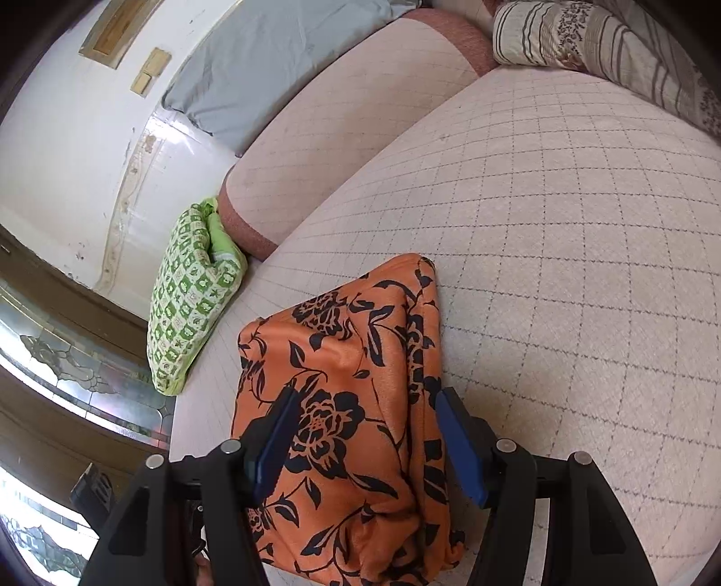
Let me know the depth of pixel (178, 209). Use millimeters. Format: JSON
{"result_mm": 804}
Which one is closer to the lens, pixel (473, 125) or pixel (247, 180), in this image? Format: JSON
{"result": "pixel (473, 125)"}
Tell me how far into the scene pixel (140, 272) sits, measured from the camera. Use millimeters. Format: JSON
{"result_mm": 970}
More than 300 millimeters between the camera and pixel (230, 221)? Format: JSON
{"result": true}
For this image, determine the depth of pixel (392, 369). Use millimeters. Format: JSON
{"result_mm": 172}
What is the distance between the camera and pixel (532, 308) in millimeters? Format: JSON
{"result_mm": 164}
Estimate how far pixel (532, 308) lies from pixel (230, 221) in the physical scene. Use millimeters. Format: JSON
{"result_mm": 699}
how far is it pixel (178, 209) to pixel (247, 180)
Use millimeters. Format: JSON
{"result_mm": 494}
